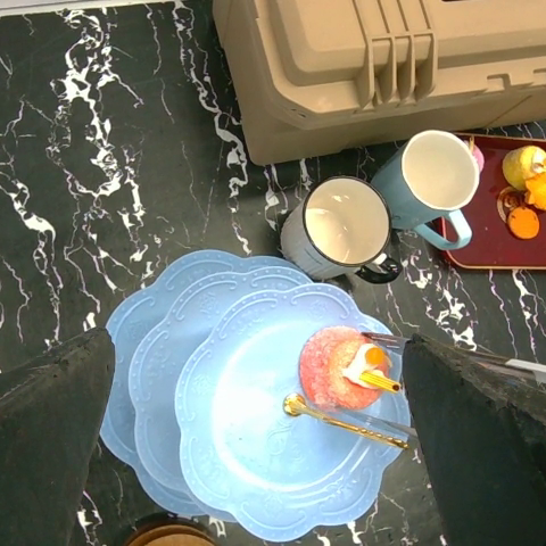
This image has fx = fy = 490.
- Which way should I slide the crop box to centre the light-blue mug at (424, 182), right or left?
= right
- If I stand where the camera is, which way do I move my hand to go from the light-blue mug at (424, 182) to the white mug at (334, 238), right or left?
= left
